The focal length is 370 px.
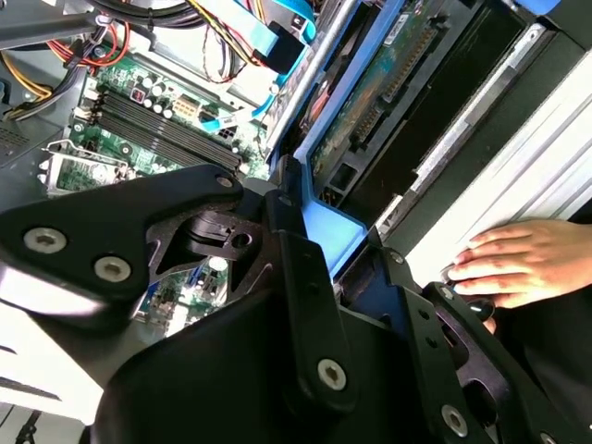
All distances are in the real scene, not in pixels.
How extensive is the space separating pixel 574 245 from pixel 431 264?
15.6cm

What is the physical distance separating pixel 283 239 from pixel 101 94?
291 millimetres

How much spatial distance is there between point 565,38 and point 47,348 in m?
0.218

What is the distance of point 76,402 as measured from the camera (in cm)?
6.4

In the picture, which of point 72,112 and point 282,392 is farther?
point 72,112

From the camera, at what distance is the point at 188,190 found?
98 mm

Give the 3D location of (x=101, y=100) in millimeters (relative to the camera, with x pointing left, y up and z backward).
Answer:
(166, 103, -312)

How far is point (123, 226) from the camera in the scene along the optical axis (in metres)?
0.077

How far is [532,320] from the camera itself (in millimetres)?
584

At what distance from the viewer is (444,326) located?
0.372 feet

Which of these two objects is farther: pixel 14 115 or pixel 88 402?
pixel 14 115

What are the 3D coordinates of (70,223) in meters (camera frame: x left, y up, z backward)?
(0.044, -0.001, -0.071)

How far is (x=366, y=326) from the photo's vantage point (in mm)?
91

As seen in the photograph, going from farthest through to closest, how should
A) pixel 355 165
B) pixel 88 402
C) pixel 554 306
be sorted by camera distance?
1. pixel 554 306
2. pixel 355 165
3. pixel 88 402

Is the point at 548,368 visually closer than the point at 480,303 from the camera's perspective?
No

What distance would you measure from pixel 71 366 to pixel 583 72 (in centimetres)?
44.7

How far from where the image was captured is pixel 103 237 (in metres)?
0.072

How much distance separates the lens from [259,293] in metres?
0.086

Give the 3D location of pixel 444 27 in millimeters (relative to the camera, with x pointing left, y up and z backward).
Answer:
(-46, 60, -113)

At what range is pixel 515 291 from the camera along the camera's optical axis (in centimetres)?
40.9

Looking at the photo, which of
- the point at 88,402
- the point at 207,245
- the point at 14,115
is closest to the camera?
the point at 88,402

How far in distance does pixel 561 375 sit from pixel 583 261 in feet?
0.760
